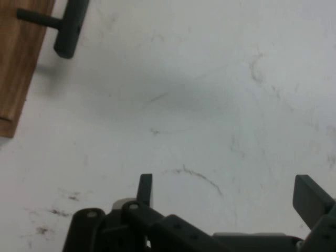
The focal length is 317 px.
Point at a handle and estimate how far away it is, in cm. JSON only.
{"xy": [68, 29], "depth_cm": 27.9}
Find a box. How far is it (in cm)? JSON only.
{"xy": [18, 62], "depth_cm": 30.4}
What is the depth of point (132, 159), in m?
0.336
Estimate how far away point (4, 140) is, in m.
0.333
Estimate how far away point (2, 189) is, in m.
0.328
